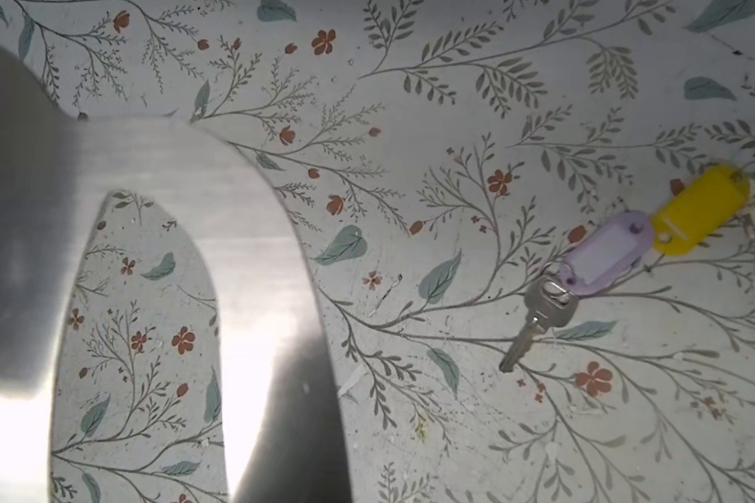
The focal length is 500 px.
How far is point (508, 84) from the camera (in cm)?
28.0
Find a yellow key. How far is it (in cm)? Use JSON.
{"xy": [707, 205], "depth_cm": 23.8}
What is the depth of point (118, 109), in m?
0.369
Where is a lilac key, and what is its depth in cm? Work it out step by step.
Position in the image: (607, 254)
Endpoints: (567, 288), (649, 218)
Span in pixels = √((649 - 567)² + (288 - 218)²) = 108 px
True span ≈ 5.0 cm
Distance from the camera = focal length × true span / span in pixels = 500 × 5.0 / 108 = 23.1 cm
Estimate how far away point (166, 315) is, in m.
0.333
